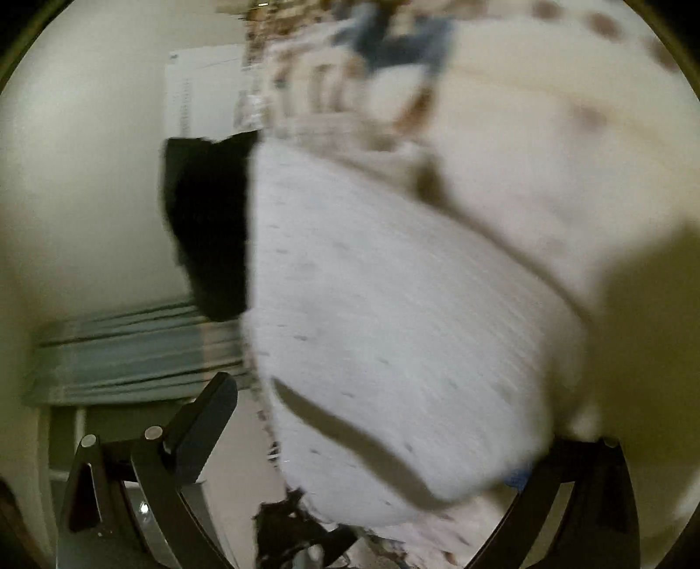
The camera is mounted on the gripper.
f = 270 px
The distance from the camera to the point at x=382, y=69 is 112 millimetres.
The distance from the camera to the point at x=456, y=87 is 79 millimetres.
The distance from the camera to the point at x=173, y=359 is 1714 millimetres.
